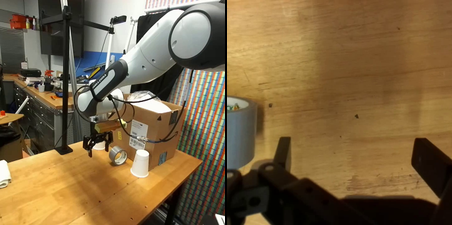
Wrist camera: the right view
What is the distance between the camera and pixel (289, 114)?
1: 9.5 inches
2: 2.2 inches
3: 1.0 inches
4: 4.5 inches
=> 1
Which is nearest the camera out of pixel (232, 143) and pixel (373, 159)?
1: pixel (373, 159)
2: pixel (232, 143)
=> 2
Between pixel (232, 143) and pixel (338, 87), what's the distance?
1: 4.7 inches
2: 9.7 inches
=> 1
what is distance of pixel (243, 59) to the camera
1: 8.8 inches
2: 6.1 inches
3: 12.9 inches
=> 1
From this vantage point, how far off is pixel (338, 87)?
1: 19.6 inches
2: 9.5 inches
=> 2
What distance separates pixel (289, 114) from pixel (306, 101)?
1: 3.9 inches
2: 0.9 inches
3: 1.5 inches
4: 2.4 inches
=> 2
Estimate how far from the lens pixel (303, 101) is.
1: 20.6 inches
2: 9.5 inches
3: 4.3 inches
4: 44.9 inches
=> 2
